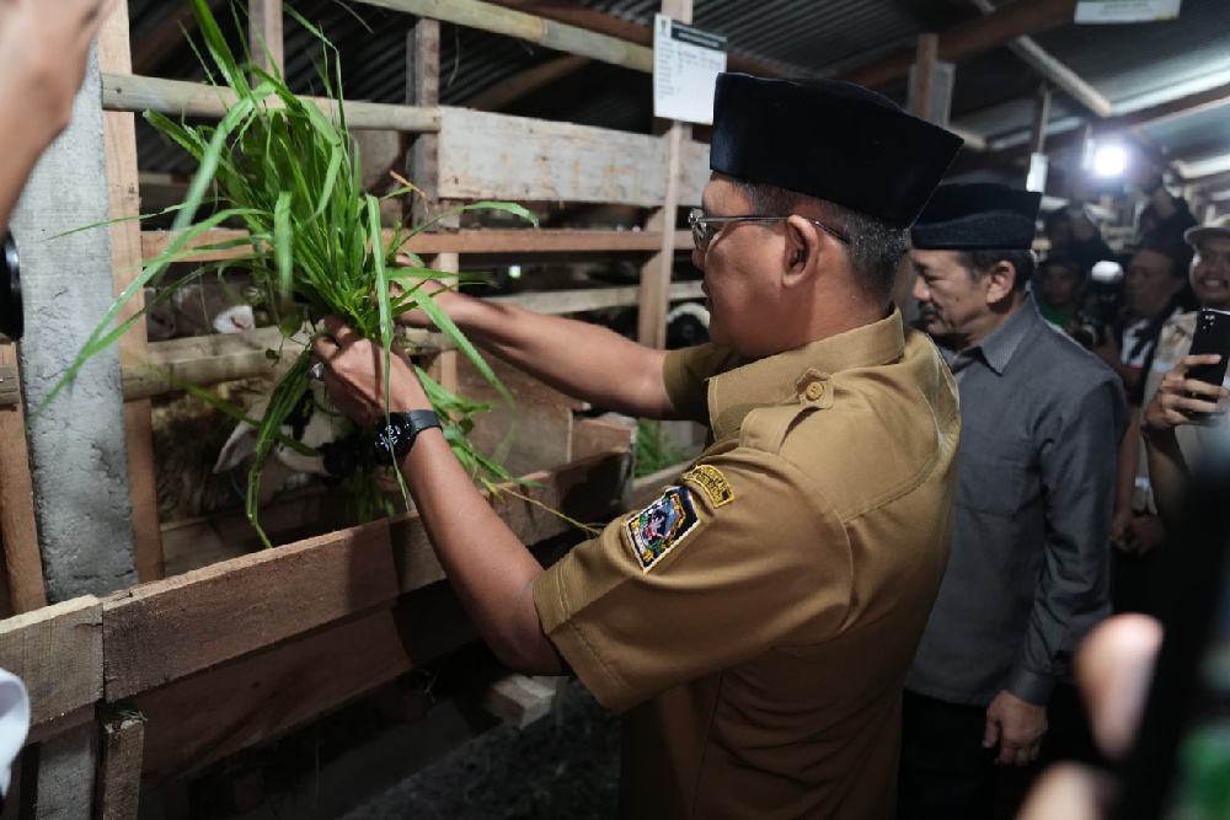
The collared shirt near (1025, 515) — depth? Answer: 162.0 centimetres
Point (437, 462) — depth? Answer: 106.1 centimetres
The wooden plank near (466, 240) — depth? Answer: 159.4 centimetres
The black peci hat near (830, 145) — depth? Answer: 109.1 centimetres
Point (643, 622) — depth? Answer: 97.2 centimetres
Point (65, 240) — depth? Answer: 109.7 centimetres
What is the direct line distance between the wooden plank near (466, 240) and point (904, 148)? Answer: 73.3 centimetres
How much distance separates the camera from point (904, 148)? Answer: 111.5 centimetres
